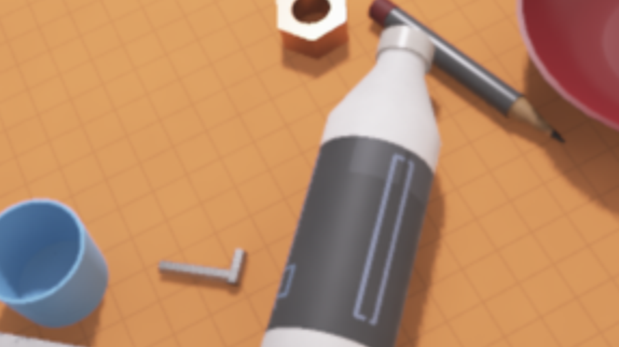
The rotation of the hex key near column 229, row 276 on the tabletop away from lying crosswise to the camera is 12°.
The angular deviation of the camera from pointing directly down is 30°.
